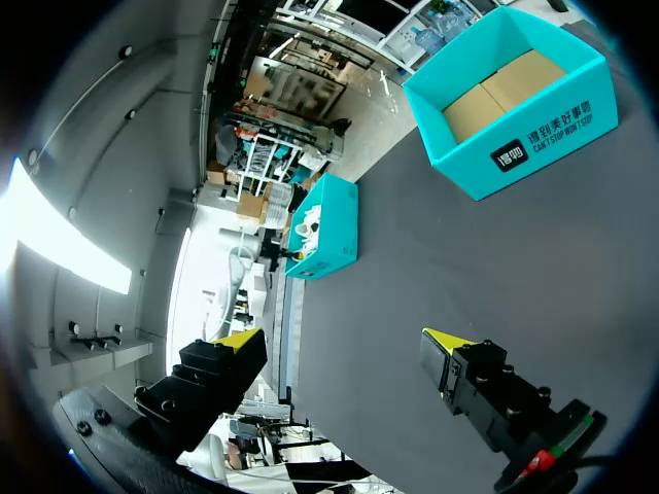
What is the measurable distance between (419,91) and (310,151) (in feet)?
10.474

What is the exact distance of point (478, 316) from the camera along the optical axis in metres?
0.301

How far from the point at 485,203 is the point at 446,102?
1.002 feet

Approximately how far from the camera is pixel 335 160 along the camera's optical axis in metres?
3.344

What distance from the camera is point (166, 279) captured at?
3.616m

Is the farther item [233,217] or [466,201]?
[233,217]

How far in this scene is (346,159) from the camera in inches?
121.04

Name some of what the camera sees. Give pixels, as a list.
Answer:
- empty box (515, 103)

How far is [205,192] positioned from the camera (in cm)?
444.1

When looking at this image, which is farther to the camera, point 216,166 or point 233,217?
point 233,217

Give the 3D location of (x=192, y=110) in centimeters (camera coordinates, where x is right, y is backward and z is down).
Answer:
(-254.5, -235.0, -239.9)

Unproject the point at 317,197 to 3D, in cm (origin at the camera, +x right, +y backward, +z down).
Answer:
(-10.5, -84.3, -22.6)

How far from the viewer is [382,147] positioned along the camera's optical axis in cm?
225.0

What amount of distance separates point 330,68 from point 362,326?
557.6 centimetres

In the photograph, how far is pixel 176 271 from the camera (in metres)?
3.775

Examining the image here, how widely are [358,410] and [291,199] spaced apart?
1638 mm

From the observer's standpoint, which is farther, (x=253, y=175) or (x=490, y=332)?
(x=253, y=175)

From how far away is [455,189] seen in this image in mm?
394
